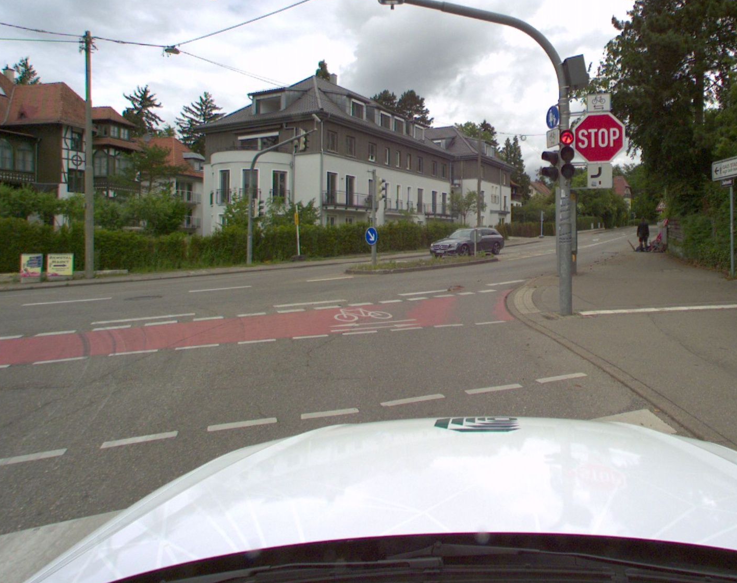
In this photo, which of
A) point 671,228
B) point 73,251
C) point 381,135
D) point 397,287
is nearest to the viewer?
point 397,287

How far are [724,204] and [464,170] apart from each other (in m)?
46.5

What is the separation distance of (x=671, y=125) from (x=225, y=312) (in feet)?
53.1

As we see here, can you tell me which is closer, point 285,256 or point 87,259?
point 87,259

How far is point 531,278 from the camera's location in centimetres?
1387

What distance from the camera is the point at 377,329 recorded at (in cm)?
794

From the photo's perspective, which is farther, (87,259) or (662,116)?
(87,259)

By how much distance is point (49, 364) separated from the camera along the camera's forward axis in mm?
6877

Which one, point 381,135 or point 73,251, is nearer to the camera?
point 73,251

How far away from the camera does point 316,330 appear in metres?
8.15

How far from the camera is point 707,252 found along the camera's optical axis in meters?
14.3

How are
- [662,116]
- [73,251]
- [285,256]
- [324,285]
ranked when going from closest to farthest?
1. [324,285]
2. [662,116]
3. [73,251]
4. [285,256]

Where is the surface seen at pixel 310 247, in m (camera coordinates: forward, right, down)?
(29.51, -3.02, -2.55)

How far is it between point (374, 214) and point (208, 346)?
30.4 m

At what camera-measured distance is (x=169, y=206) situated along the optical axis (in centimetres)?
3766

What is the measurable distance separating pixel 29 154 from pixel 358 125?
2812 cm

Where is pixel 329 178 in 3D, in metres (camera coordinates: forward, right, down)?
(37.35, -2.63, -8.15)

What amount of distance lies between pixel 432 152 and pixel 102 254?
31.9 meters

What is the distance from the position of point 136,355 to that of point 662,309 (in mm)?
8025

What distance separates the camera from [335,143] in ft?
124

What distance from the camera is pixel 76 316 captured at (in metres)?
10.8

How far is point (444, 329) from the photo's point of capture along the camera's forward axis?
7755mm

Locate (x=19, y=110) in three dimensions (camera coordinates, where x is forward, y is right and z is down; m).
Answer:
(47.25, -28.46, -15.23)
